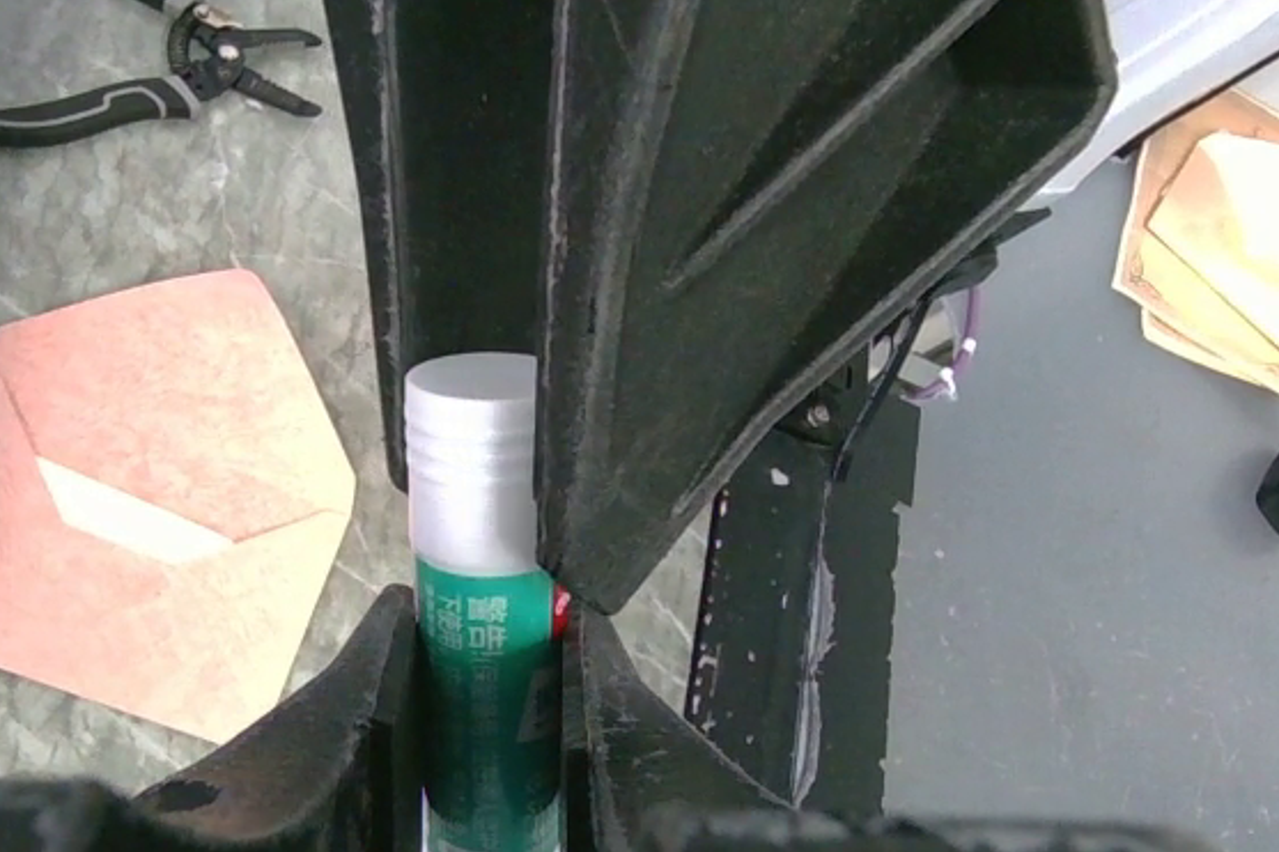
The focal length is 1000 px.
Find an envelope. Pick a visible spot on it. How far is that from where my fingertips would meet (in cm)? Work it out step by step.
Where the fingertips would meet: pixel (505, 612), depth: about 14.9 cm
Envelope: pixel (99, 547), depth: about 39.9 cm
Forward = object depth - fingertip depth = 39.9 - 14.9 = 25.0 cm
Right of the fingertips: about -17.4 cm
Down from the fingertips: about 0.4 cm
Distance = sqrt(forward^2 + right^2 + down^2) = sqrt(25.0^2 + (-17.4)^2 + 0.4^2) = 30.5 cm
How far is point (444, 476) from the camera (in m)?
0.112
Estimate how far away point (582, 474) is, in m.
0.099
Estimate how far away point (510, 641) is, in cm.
11.8
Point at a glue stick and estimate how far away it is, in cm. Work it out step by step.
Pixel: (485, 591)
Edge pixels: (427, 648), (555, 643)
Size in the image = sqrt((555 - 427)^2 + (648 - 643)^2) = 128 px
Actual size: about 1.6 cm
Distance = focal length * actual size / size in the image = 1000 * 1.6 / 128 = 12.5 cm
